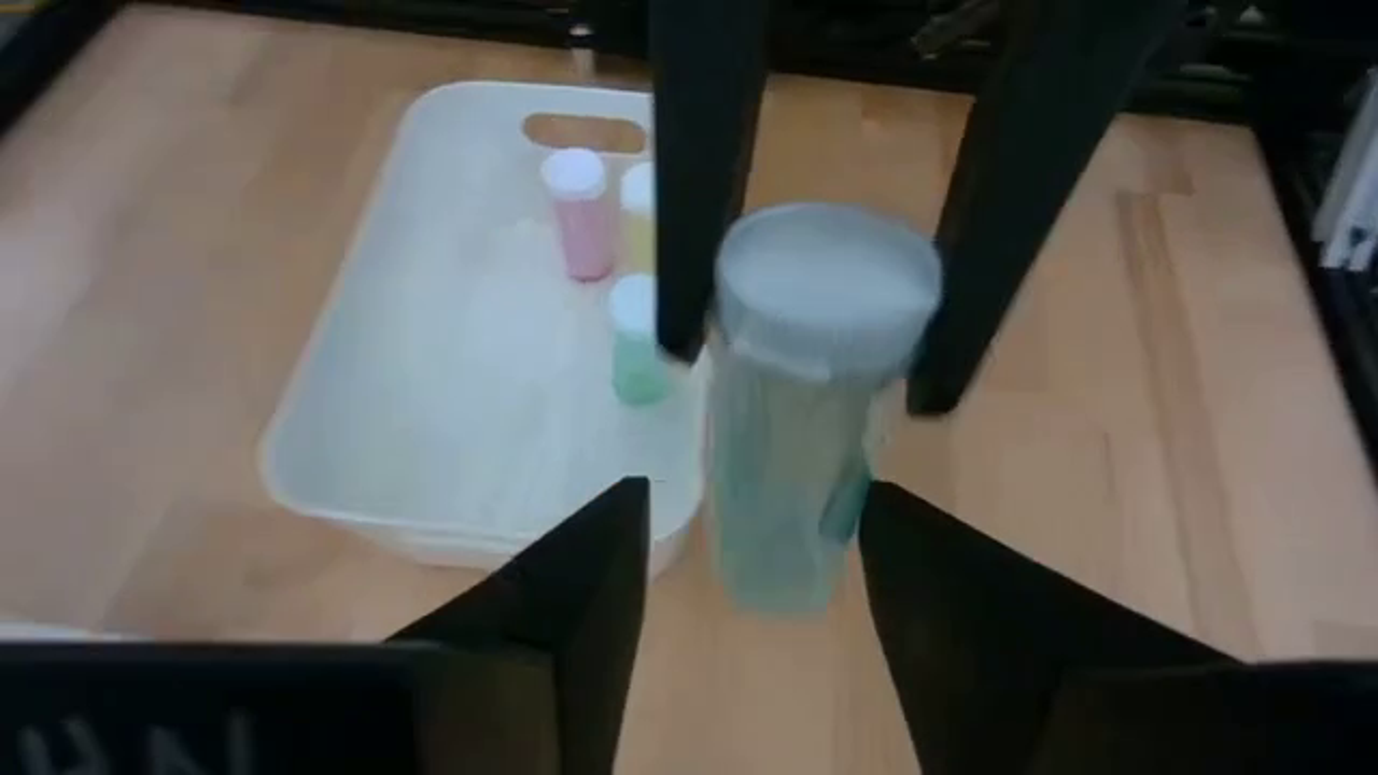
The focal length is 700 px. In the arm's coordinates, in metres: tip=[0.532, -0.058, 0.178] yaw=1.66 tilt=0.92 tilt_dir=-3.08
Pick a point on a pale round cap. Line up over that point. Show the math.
Pale round cap: at (830, 278)
Going straight down, the gripper lands at: (759, 516)
Gap right in the picture: about 0.004 m
Gap up in the picture: about 0.012 m
Picture right, in the arm's axes = (cos(yaw), sin(yaw)) = (cos(1.66), sin(1.66)) = (-0.089, 0.996)
Picture up, in the arm's axes = (-sin(yaw), cos(yaw)) = (-0.996, -0.089)
Move = gap right * picture right + gap up * picture up = 0.004 * (-0.089, 0.996) + 0.012 * (-0.996, -0.089) = (-0.012, 0.003) m
Goal = tip + move = (0.532, -0.058) + (-0.012, 0.003) = (0.520, -0.055) m
Distance to move = sqrt((-0.012)^2 + 0.003^2) = 0.012 m
Lined up before moving (within 0.02 m)? 0.012 < 0.02, so yes
